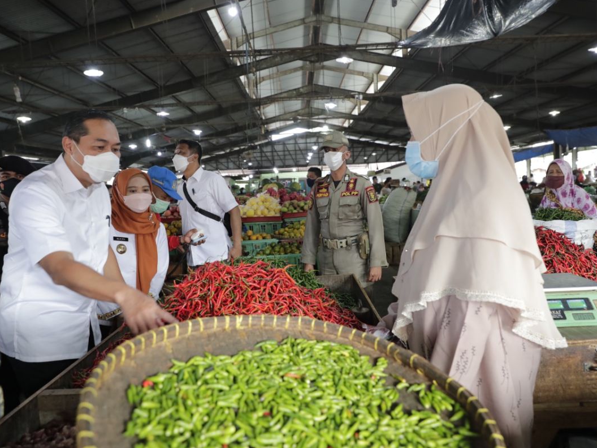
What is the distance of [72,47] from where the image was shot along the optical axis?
9.16 metres

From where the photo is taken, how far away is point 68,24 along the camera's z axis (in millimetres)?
8691

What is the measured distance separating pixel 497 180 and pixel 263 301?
1.37 metres

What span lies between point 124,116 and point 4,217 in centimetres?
1584

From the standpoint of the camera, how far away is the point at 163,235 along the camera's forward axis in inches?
131

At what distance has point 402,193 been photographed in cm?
762

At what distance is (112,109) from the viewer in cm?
1399

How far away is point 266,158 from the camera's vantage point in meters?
37.3

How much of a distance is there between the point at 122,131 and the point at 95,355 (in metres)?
20.8

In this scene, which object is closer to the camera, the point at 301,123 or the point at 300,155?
the point at 301,123

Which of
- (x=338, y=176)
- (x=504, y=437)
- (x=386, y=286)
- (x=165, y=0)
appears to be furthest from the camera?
(x=165, y=0)

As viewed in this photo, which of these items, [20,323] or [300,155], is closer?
[20,323]

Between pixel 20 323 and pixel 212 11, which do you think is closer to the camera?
pixel 20 323

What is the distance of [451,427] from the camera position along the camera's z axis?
130 centimetres

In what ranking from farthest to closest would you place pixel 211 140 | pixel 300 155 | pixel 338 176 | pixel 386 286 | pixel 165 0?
pixel 300 155
pixel 211 140
pixel 165 0
pixel 386 286
pixel 338 176

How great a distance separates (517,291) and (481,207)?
383mm

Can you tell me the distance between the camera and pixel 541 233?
10.8 ft

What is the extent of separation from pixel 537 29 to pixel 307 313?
11217 millimetres

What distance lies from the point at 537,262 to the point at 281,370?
3.99 ft

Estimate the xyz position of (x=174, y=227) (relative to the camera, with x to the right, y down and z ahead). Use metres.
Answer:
(-2.09, 0.06, 6.59)

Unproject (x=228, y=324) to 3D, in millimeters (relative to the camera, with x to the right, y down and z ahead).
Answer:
(-294, 419, 1640)

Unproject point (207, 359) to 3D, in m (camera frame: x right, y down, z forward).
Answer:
(-0.34, 0.51, 1.48)

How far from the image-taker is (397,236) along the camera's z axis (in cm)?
774
